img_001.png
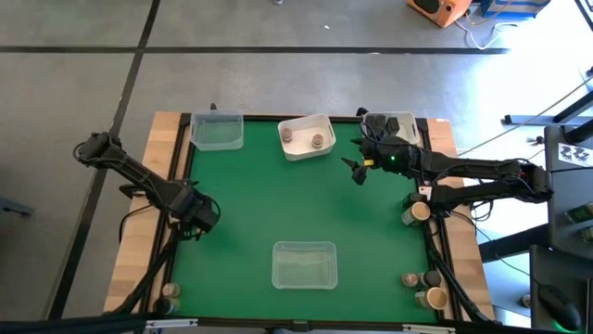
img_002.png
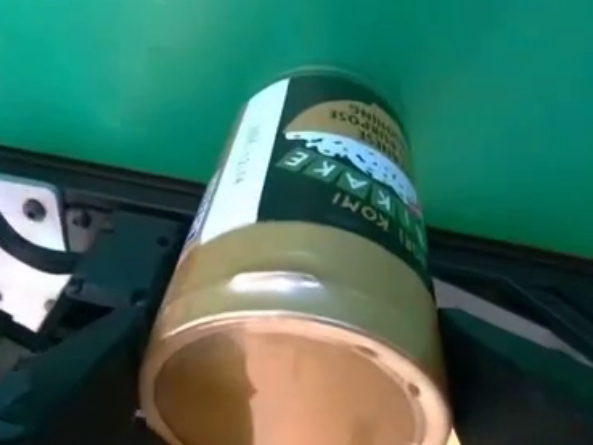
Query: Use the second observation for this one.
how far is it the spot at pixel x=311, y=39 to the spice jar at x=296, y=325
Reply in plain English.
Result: Around 12.0 centimeters, point to point.
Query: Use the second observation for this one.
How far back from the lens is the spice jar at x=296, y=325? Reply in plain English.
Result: Around 8.2 centimeters.
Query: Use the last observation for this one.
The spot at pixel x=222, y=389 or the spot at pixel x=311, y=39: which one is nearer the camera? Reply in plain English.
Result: Pretty sure it's the spot at pixel x=222, y=389.
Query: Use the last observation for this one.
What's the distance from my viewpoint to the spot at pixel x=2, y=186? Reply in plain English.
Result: It's about 19.8 centimeters away.
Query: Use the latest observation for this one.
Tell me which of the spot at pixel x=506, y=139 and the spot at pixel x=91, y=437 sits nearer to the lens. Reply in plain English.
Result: The spot at pixel x=91, y=437 is the nearer one.
